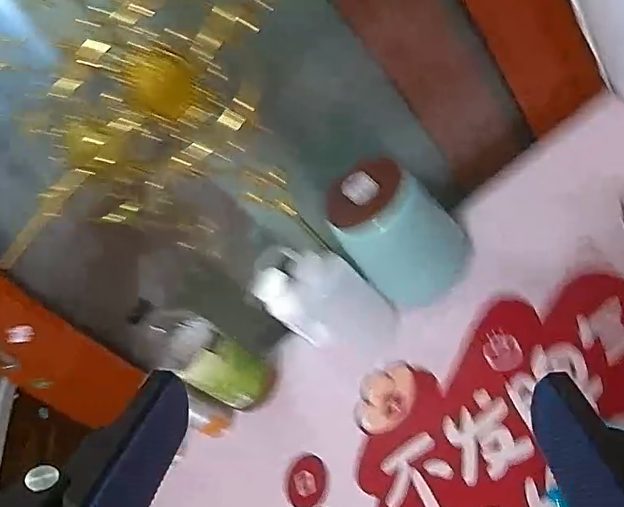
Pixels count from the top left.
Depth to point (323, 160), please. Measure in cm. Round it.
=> Point (323, 160) sits about 54 centimeters away.
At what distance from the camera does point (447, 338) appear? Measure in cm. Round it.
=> Close to 47 centimeters.
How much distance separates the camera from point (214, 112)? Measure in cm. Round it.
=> Approximately 48 centimeters.
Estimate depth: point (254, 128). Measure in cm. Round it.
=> I'd say 50 centimeters.
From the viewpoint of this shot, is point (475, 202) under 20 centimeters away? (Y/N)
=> N.
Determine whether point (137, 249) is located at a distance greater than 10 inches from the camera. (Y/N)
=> Y.
